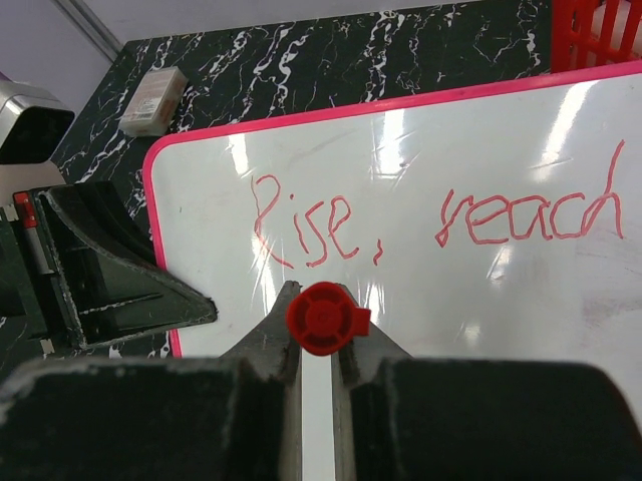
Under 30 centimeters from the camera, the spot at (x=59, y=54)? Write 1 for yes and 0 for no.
0

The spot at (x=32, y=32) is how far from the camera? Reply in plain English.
About 62.2 centimeters from the camera.

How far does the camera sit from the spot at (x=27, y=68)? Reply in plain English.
The spot at (x=27, y=68) sits about 62.1 centimeters away.

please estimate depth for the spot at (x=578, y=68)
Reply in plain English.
The spot at (x=578, y=68) sits about 29.2 centimeters away.

